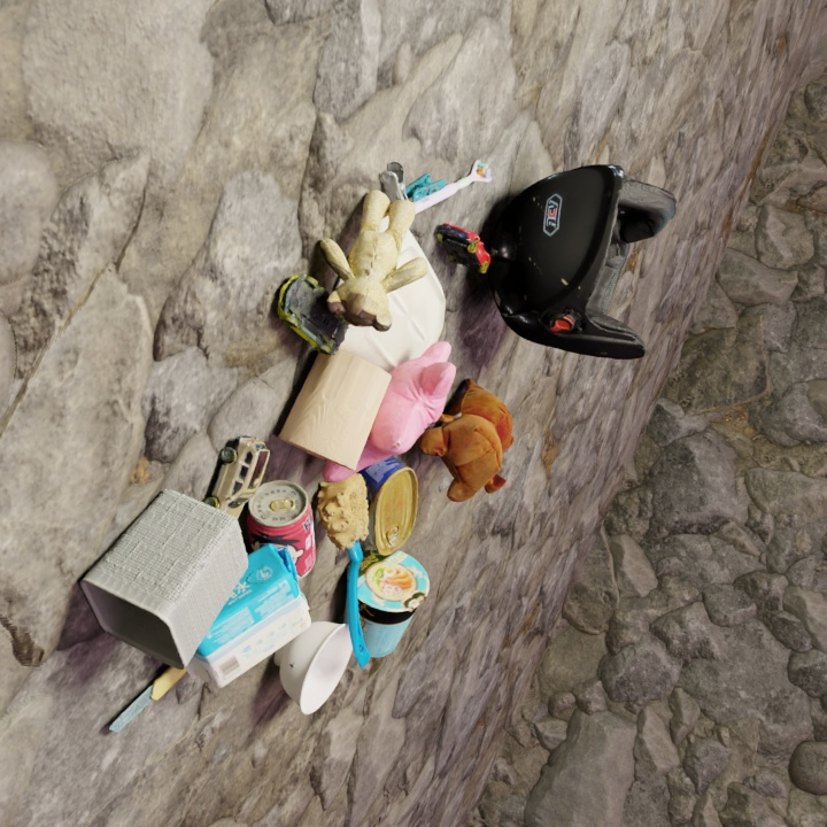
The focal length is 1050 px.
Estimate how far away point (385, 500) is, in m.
1.29
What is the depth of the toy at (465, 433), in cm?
144.5
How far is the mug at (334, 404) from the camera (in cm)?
108.3
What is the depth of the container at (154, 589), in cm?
89.6
